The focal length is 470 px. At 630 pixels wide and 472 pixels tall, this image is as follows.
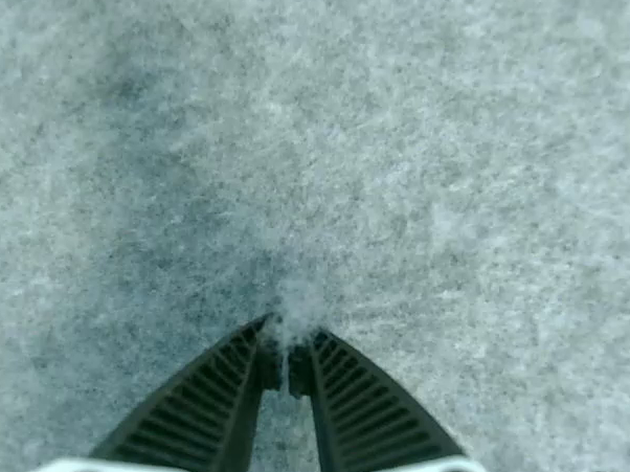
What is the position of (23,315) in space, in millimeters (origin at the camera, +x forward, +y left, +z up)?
(153, 93, -25)

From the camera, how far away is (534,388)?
0.126 metres

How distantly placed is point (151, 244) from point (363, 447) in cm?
9.5

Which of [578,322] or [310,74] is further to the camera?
[310,74]

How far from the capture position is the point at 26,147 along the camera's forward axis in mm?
160

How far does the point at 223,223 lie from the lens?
0.146 metres

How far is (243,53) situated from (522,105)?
0.285ft

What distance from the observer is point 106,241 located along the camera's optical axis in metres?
0.152

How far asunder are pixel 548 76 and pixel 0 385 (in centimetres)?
19.2

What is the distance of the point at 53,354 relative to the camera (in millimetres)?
149

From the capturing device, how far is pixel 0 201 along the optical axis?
0.523 feet

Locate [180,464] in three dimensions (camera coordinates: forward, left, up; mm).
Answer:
(78, 22, -38)

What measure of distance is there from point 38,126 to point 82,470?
0.424 feet

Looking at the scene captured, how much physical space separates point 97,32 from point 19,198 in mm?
62

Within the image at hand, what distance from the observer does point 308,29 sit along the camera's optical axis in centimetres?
14.9

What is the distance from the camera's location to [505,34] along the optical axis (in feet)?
0.458

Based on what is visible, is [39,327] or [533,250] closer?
[533,250]

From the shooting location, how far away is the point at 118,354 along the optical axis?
0.146m

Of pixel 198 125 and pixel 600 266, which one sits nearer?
pixel 600 266

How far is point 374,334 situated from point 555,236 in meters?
0.057

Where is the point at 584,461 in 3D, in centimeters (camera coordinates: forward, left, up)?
(12.2, -7.0, -5.8)
